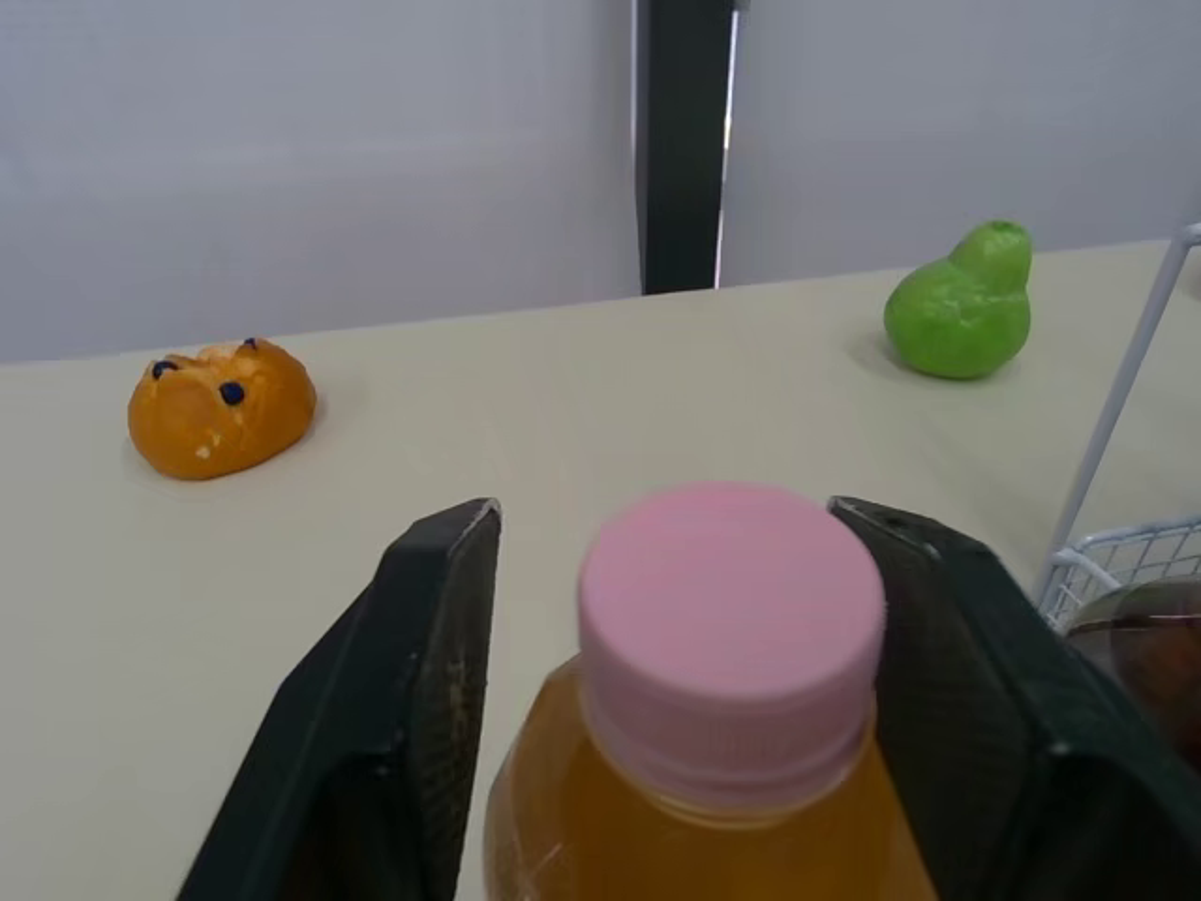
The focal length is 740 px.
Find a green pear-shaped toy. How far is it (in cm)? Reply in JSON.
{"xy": [957, 314], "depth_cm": 39.3}
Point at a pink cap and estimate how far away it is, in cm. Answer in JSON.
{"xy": [732, 601], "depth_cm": 6.7}
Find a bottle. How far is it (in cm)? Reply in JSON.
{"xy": [695, 761], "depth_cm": 6.5}
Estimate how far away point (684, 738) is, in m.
0.064
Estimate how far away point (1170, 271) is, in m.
0.152
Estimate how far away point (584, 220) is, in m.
0.656
